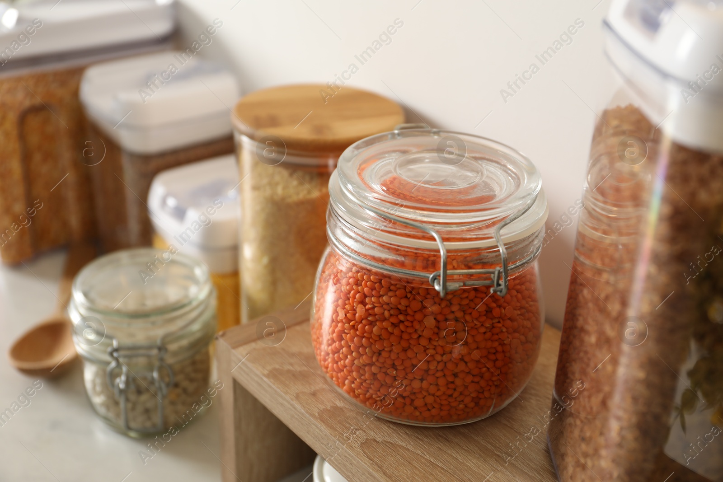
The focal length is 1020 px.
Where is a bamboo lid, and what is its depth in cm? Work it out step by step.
Location: (315, 115)
Endpoints: (231, 115), (403, 117)
Size in pixels = √((403 − 231)² + (117 − 115)²) = 172 px
Physical size ≈ 10.2 cm
Distance = focal length × physical size / size in pixels = 1020 × 10.2 / 172 = 60.5 cm
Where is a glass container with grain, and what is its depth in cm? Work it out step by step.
Location: (430, 276)
Endpoints: (421, 423), (441, 131)
Size in pixels = √((441 − 421)² + (423 − 131)²) = 293 px
Physical size ≈ 13.5 cm
Distance = focal length × physical size / size in pixels = 1020 × 13.5 / 293 = 47.0 cm
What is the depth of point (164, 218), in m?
0.686
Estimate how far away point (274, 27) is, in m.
0.703
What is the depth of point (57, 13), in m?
0.767
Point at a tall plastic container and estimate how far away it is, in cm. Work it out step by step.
Location: (151, 131)
Endpoints: (100, 240), (189, 53)
Size in pixels = √((189 − 100)² + (240 − 53)²) = 207 px
Physical size ≈ 15.1 cm
Distance = focal length × physical size / size in pixels = 1020 × 15.1 / 207 = 74.4 cm
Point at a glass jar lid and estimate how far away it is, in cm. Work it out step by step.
Location: (437, 189)
Endpoints: (331, 180), (546, 200)
Size in pixels = √((546 − 331)² + (200 − 180)²) = 216 px
Physical size ≈ 10.0 cm
Distance = focal length × physical size / size in pixels = 1020 × 10.0 / 216 = 47.2 cm
